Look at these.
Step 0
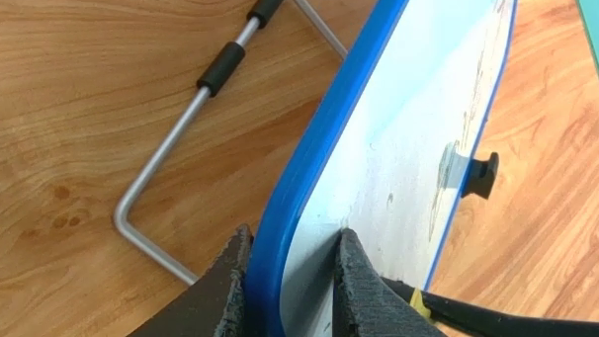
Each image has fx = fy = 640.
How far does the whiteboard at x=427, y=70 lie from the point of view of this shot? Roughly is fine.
19 cm

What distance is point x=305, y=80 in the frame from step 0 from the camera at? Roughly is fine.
32 cm

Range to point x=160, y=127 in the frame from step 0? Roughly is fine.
26 cm

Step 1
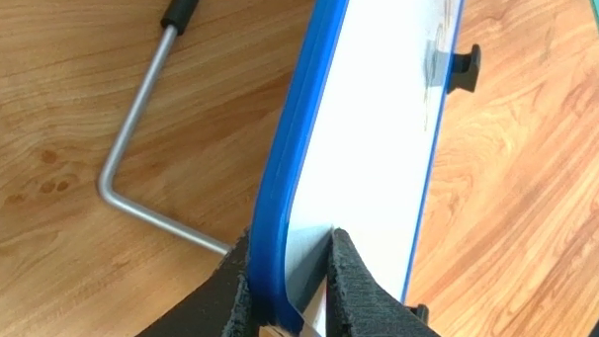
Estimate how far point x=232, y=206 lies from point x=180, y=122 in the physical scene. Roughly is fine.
4 cm

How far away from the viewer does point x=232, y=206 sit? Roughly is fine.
28 cm

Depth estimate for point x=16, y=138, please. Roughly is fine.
22 cm

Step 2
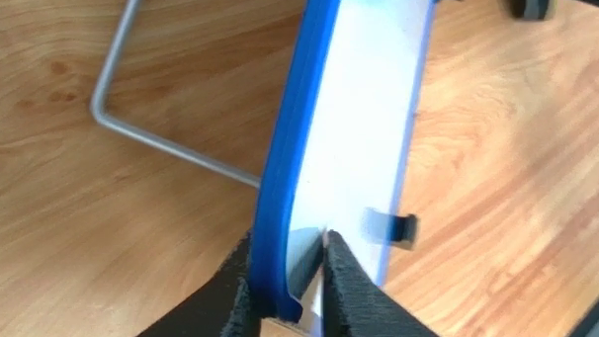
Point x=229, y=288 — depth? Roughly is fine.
11 cm

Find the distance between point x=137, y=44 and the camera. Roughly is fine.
26 cm

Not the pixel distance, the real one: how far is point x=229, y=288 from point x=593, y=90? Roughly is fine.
48 cm

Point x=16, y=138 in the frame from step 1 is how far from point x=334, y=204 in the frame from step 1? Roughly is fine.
13 cm

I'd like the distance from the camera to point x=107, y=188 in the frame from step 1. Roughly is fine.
24 cm

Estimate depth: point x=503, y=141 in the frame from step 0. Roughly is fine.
45 cm

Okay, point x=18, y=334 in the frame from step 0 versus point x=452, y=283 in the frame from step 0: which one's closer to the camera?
Point x=18, y=334 in the frame from step 0

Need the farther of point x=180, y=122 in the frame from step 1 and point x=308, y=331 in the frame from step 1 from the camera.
Point x=180, y=122 in the frame from step 1

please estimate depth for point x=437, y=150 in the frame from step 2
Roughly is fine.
38 cm

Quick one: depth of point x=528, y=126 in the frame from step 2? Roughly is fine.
45 cm

